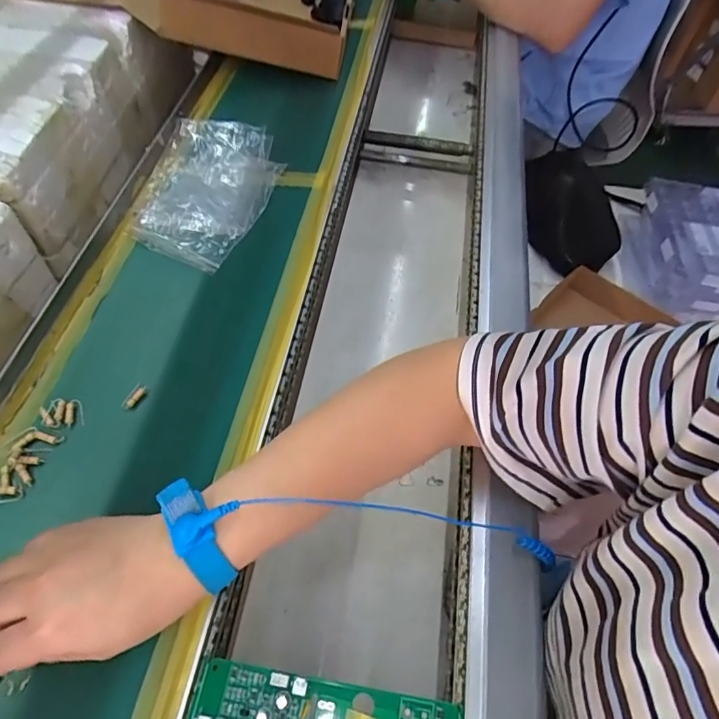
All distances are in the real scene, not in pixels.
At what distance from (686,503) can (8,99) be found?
25.60 inches

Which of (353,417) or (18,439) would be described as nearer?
(353,417)

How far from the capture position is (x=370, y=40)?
2.232 ft

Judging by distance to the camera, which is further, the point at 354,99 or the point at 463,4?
the point at 463,4

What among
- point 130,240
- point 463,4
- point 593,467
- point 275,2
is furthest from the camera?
point 463,4

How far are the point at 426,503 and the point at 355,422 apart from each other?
197 millimetres

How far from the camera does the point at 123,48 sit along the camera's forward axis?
0.597 m

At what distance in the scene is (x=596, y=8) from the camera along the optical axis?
2.661 feet

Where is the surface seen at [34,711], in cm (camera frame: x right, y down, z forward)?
(-18.6, 20.1, 28.4)

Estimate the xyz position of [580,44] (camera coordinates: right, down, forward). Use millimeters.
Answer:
(385, -549, 865)

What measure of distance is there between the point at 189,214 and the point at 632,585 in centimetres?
47.9

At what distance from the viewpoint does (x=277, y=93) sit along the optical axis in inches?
25.92

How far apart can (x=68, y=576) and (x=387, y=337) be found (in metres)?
0.391

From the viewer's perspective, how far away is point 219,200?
0.522 m

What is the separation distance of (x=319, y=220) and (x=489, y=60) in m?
0.387

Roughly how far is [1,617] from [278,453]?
0.535 ft

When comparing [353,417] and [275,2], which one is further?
[275,2]

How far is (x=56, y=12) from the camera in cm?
58.5

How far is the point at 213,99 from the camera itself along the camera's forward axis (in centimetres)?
64.2

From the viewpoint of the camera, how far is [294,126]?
2.245ft

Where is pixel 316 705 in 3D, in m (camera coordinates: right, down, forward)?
(-0.026, 0.208, 0.299)

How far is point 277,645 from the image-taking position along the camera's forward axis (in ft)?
1.316

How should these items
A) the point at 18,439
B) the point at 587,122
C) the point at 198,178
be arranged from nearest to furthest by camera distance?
the point at 18,439
the point at 198,178
the point at 587,122
